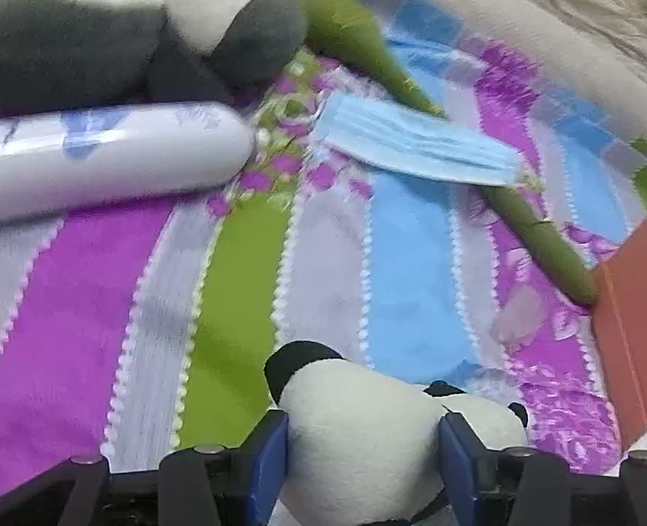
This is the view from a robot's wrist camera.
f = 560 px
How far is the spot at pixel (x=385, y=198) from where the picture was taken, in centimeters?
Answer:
about 44.8 centimeters
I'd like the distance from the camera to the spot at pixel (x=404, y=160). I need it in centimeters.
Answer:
about 47.3 centimeters
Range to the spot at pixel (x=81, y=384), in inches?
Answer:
about 10.1 inches
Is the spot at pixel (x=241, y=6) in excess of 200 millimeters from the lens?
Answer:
yes
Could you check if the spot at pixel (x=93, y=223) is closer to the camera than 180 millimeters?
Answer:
no
